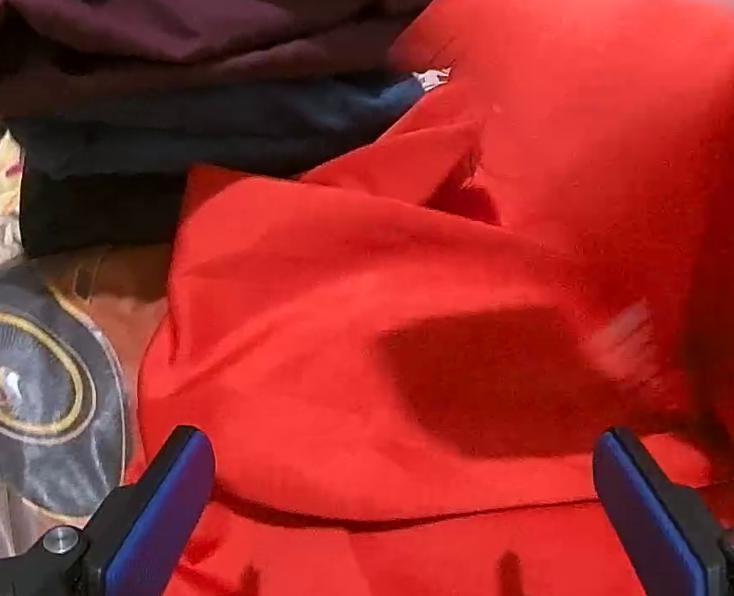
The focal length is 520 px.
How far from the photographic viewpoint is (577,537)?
7.05 inches

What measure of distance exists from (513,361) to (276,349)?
113 millimetres

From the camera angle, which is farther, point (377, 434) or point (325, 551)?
point (377, 434)

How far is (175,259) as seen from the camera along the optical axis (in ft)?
0.845

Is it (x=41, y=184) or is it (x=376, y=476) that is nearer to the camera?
(x=376, y=476)

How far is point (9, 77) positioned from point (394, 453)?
0.232m

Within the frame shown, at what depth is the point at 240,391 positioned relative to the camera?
0.748ft

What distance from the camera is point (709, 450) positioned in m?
0.199

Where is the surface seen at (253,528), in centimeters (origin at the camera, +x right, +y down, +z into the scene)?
(-4.7, 9.3, 19.3)

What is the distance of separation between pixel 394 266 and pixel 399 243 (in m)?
0.012

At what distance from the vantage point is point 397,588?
0.563 feet

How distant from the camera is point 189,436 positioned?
0.105 m

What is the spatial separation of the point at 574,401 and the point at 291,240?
0.521 feet

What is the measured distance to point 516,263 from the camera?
0.926 ft

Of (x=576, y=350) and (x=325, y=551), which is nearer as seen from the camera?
(x=325, y=551)

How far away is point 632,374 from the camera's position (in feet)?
0.742

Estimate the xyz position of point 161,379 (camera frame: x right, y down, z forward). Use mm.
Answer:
(-100, 39, 235)

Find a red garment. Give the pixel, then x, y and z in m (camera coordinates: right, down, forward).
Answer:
(403, 408), at (0.016, 0.048, 0.224)
